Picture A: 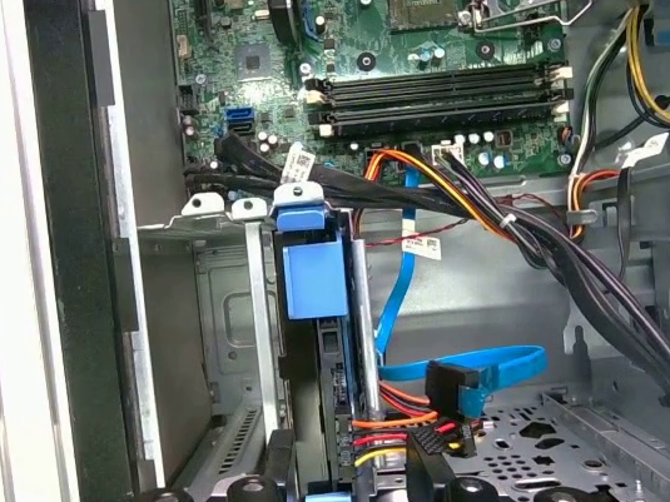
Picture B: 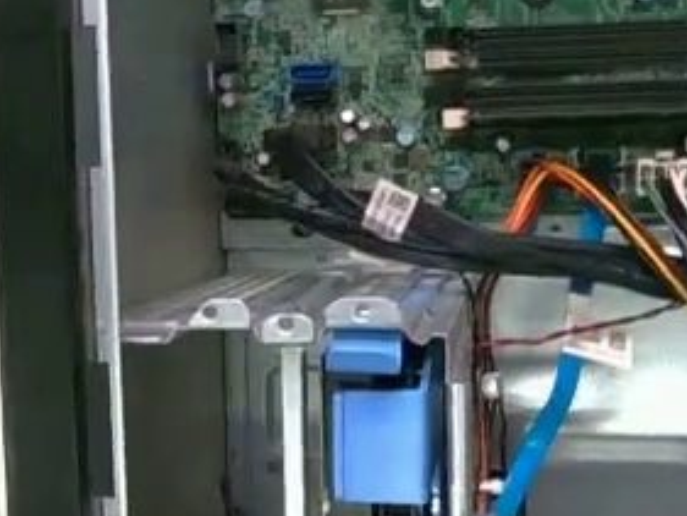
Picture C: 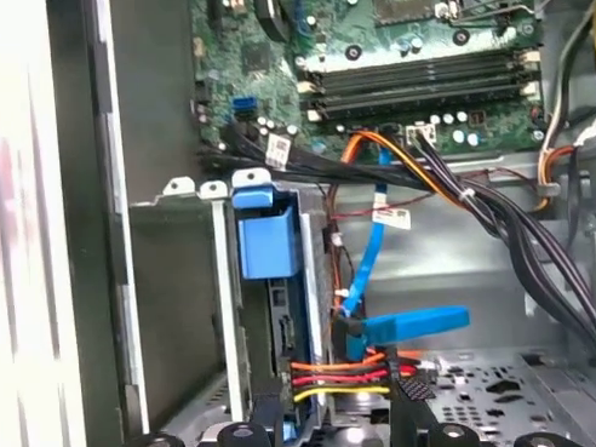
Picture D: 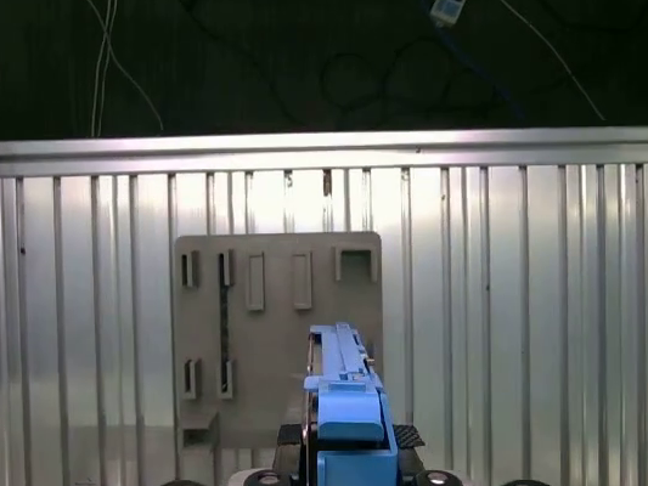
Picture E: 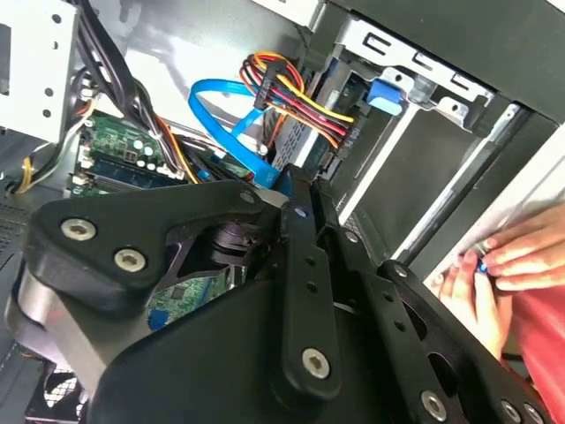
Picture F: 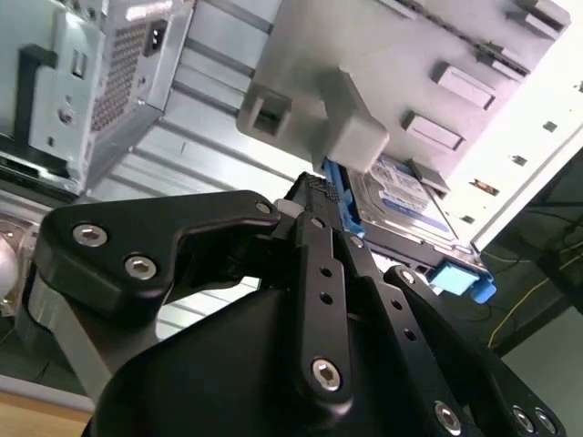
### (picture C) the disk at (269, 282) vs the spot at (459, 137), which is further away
the spot at (459, 137)

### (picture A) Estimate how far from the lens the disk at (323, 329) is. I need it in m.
approximately 0.181 m

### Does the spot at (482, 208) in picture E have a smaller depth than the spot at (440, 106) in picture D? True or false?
true

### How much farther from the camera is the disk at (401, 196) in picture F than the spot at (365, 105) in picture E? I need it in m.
0.103 m

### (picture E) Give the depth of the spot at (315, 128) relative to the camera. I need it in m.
approximately 0.178 m

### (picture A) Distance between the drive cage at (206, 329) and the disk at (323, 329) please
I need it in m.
approximately 0.171 m

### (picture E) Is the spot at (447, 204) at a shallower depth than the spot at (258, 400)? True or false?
false

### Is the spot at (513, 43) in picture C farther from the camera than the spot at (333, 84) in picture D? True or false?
false

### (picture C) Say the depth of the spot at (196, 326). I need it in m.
approximately 0.328 m

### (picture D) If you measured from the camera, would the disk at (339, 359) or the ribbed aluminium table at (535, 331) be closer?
the disk

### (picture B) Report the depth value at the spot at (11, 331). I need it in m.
approximately 0.221 m

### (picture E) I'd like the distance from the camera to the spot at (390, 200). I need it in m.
approximately 0.273 m

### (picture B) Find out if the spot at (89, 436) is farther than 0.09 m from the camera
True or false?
true

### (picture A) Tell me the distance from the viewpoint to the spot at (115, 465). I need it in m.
approximately 0.160 m

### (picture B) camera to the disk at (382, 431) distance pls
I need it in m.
approximately 0.225 m

